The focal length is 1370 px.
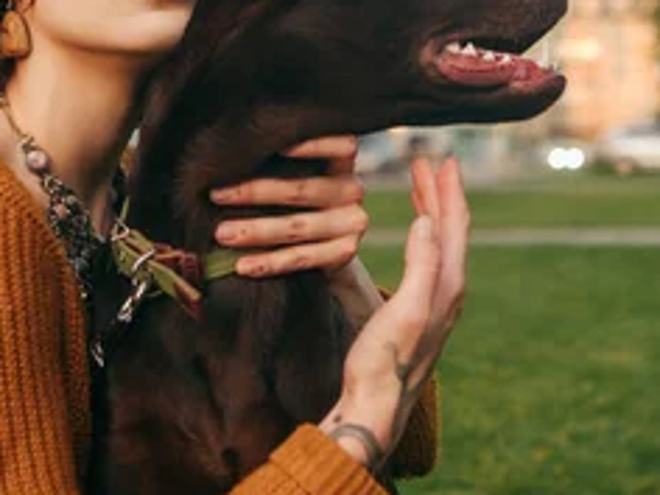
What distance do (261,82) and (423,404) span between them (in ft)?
1.84

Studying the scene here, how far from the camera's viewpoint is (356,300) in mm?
1651

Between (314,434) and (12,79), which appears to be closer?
(314,434)

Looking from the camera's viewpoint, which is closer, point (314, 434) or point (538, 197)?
point (314, 434)

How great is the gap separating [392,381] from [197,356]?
208mm

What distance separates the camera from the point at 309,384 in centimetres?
144

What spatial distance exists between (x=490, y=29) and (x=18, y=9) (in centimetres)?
58

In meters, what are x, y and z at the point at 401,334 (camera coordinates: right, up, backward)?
(0.07, -0.09, -1.41)

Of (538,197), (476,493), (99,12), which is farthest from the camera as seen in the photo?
(538,197)

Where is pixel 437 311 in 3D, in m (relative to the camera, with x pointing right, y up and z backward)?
(0.11, -0.07, -1.45)

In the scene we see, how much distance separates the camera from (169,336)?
1460mm

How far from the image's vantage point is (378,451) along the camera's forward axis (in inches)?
53.6

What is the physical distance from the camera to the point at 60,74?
1.63 metres

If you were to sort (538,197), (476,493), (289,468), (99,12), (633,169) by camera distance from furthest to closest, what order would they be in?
(633,169) → (538,197) → (476,493) → (99,12) → (289,468)

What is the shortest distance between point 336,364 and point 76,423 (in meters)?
0.28

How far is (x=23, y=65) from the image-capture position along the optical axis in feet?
5.45

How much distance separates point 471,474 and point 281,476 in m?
3.14

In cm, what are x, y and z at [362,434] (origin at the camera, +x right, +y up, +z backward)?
(3, -18, -136)

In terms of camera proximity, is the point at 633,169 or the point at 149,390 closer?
the point at 149,390

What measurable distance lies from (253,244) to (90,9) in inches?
13.7

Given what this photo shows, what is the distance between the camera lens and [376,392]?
1391 millimetres

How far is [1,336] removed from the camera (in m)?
1.33

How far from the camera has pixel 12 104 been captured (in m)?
1.66
